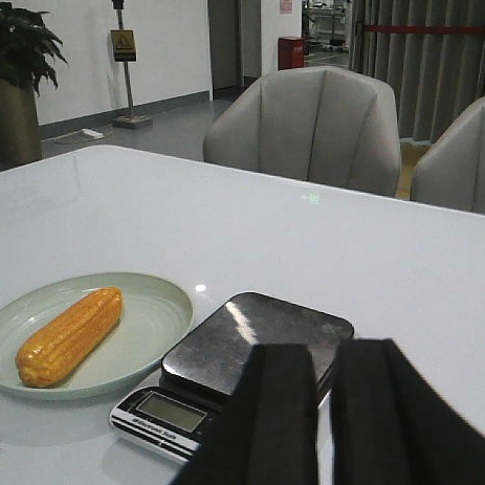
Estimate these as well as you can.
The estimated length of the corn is 13 centimetres.
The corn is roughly 4 centimetres across.
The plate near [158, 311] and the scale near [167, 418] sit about 18 centimetres from each other.
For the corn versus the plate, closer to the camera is the corn.
